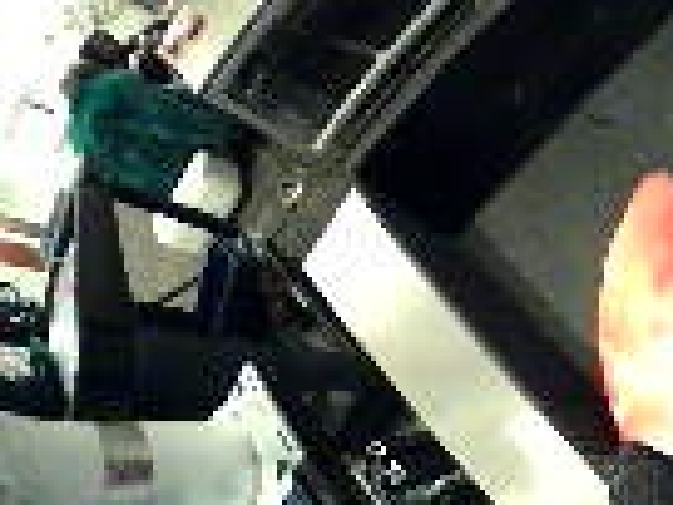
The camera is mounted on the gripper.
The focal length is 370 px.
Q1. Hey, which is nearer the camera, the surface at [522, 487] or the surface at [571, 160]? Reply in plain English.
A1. the surface at [522, 487]

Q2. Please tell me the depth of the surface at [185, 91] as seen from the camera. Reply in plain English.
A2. Its depth is about 1980 mm.

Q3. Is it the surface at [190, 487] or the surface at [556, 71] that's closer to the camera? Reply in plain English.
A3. The surface at [556, 71] is in front.

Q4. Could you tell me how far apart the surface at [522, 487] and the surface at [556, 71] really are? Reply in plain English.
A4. Approximately 349 mm.

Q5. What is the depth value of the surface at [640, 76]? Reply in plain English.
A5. Roughly 256 mm.

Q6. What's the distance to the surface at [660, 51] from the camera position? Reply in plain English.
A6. 248 mm.

